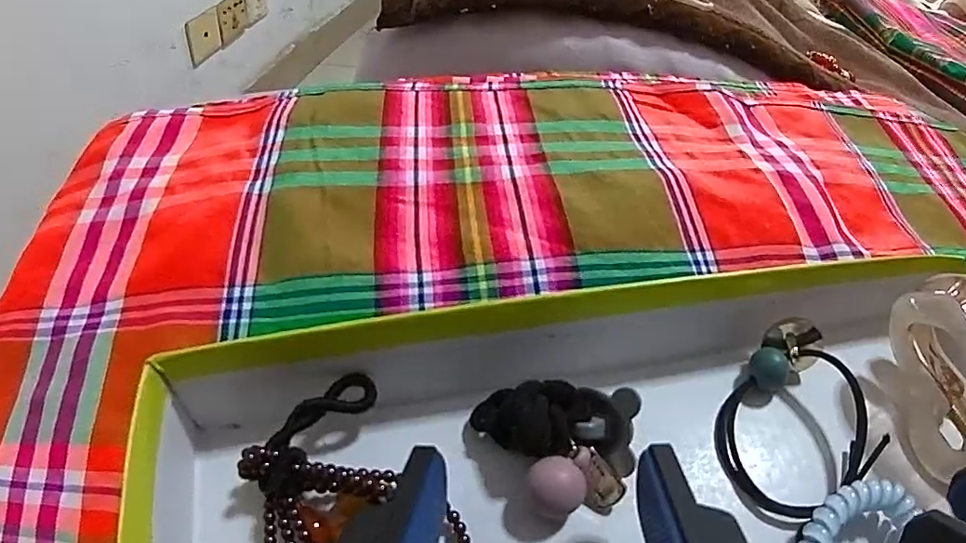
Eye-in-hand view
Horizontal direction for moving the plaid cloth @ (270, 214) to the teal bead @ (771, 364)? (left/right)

right

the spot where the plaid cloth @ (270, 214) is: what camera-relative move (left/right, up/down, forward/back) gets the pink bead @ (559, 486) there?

4 in to the left, 3 in up, 2 in forward

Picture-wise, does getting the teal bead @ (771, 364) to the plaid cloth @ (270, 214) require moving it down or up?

up

